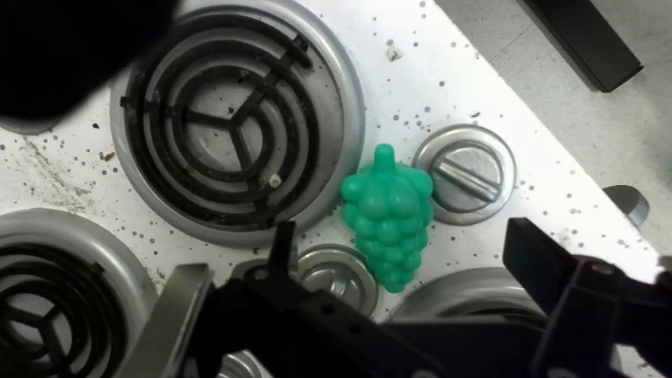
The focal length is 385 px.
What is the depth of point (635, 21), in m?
0.69
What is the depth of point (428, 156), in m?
0.20
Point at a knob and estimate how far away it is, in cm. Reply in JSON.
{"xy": [466, 174], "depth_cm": 19.6}
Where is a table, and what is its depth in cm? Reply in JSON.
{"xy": [447, 99], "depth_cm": 19.7}
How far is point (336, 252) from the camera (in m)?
0.21
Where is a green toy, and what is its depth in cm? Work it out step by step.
Location: (389, 218)
Edge pixels: (348, 176), (423, 249)
Apparent size = √((423 - 348)² + (249 - 176)²) = 105 px
Physical size ≈ 5.2 cm
Distance from the camera = focal length × physical size / apparent size = 385 × 5.2 / 105 = 19.1 cm
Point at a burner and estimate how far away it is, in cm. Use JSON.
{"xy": [230, 122], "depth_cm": 20.3}
